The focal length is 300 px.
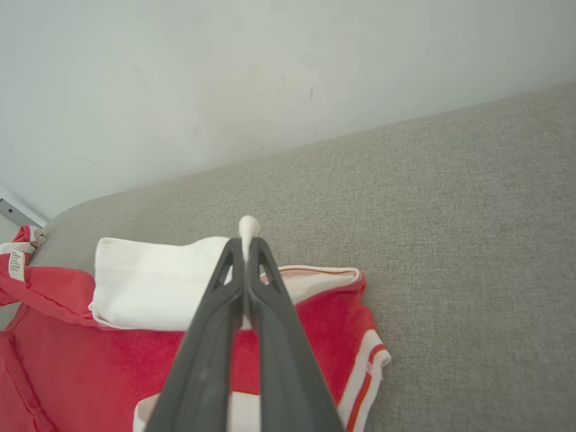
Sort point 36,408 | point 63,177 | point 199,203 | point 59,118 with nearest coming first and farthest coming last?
point 36,408, point 199,203, point 59,118, point 63,177

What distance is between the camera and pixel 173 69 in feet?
1.480

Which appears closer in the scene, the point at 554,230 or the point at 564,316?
the point at 564,316

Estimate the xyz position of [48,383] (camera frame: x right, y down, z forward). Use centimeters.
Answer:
(-20.9, 14.8, 22.8)

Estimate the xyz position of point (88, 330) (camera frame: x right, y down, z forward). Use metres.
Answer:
(-0.184, 0.107, 0.250)

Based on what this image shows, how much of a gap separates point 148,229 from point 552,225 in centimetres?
35.6

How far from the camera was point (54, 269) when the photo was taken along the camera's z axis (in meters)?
0.261

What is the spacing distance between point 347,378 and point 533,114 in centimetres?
25.4

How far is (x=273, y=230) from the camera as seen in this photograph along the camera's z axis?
253mm

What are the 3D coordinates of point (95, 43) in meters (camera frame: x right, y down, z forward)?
(-0.313, -0.283, 0.438)

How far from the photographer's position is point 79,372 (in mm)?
222

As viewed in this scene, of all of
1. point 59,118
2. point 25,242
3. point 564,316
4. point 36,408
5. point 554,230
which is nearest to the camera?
point 564,316

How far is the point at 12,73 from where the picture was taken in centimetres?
51.1

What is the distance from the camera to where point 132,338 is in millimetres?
225

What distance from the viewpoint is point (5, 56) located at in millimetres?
484

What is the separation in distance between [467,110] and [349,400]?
0.931 ft

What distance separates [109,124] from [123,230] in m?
0.324

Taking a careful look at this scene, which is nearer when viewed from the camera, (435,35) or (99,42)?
(435,35)

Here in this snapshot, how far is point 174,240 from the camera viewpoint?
299mm

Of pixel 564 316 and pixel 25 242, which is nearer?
pixel 564 316

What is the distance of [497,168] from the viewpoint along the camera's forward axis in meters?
0.219

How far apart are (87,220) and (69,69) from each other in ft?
0.936

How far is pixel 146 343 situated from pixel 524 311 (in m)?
0.240
